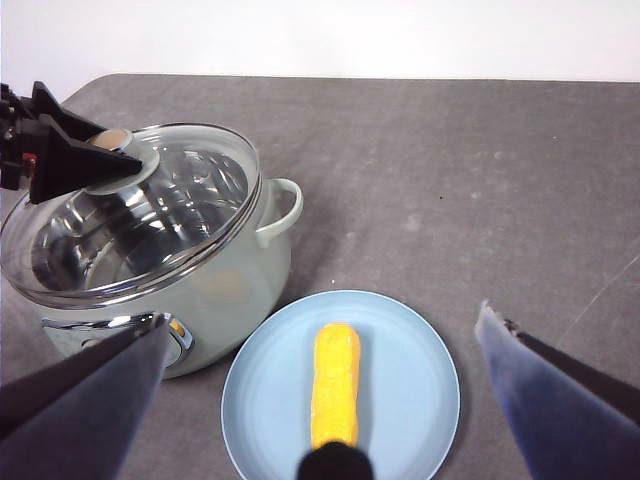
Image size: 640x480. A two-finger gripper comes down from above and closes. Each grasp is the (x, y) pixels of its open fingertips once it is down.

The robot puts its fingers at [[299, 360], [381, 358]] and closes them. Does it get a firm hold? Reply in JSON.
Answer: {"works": true}

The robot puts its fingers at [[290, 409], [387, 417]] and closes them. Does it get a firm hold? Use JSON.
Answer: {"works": true}

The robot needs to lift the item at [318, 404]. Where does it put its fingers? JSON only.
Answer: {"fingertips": [[304, 395], [373, 392]]}

